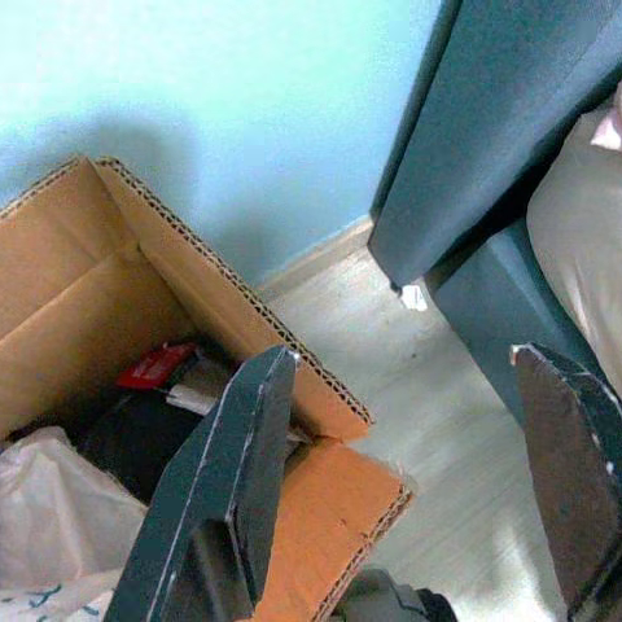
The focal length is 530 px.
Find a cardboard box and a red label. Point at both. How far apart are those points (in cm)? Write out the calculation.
Cardboard box: at (84, 275), depth ≈ 35.3 cm
Red label: at (153, 369), depth ≈ 53.7 cm
Gap across the image ≈ 9.0 cm
Depth gap = 53.7 - 35.3 = 18.4 cm
Distance = √(gap across the image² + depth gap²) = √(9.0² + 18.4²) = 20.5 cm
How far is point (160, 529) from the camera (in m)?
0.067
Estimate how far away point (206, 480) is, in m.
0.072
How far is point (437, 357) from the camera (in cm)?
76.8
